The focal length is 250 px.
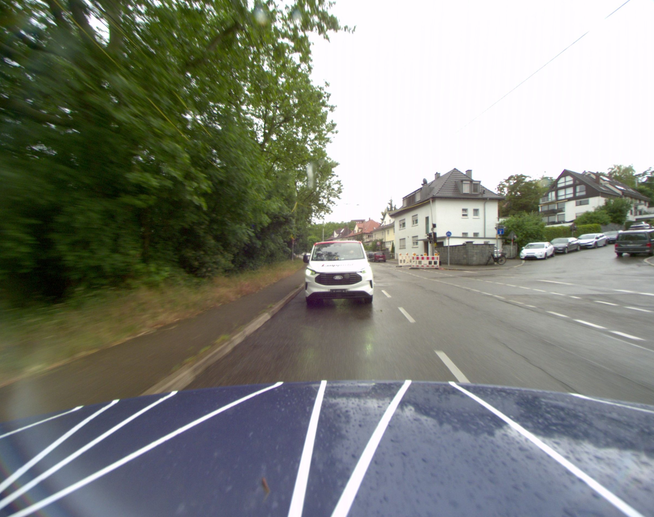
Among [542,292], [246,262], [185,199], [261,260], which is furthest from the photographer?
[261,260]

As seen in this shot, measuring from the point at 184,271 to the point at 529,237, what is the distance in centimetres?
3080

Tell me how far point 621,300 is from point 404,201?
108 feet

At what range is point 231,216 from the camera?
869 cm

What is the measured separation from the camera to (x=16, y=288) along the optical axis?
4.99 metres

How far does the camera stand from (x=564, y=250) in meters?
25.0

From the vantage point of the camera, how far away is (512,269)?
18.0 m

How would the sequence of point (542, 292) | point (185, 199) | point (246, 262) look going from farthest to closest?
point (246, 262) > point (542, 292) > point (185, 199)

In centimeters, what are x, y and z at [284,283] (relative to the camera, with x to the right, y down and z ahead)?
(-211, 123, 1243)

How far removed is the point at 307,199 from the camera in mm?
34712

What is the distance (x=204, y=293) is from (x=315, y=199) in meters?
28.7

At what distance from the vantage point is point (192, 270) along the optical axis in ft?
25.8

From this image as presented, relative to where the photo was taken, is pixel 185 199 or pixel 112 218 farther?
pixel 185 199

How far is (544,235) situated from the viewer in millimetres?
26406

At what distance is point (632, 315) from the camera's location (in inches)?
226

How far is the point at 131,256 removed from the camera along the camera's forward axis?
6.11 m

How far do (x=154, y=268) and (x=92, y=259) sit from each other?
1815 mm

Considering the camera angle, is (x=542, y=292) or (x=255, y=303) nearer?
(x=255, y=303)

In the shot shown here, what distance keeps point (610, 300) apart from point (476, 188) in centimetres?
2647

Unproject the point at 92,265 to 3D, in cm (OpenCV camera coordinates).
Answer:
(-473, 14, 496)

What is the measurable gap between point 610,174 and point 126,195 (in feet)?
394

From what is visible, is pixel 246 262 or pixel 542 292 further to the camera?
pixel 246 262

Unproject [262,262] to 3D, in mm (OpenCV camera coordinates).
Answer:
(-4167, 243, 15907)
